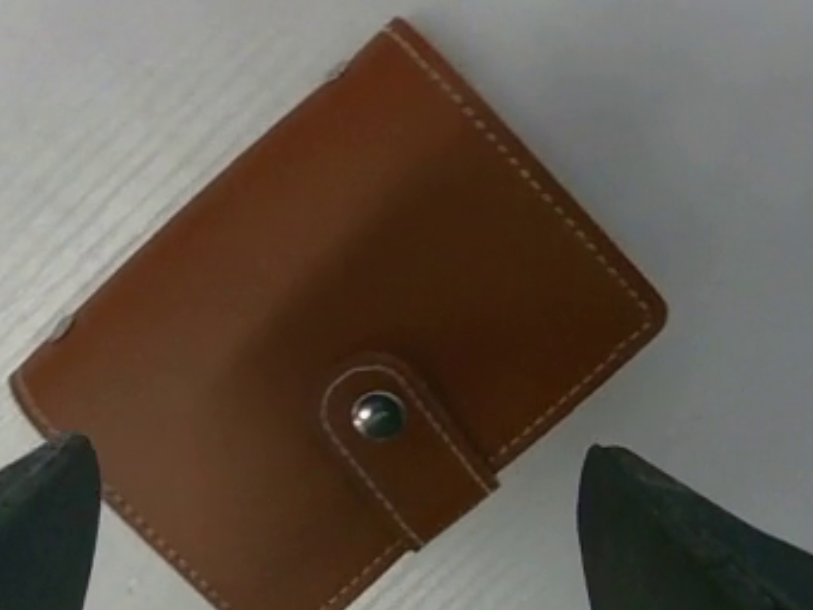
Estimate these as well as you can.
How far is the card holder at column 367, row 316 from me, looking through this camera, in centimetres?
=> 19.4 centimetres
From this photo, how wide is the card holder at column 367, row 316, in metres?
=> 0.104 metres
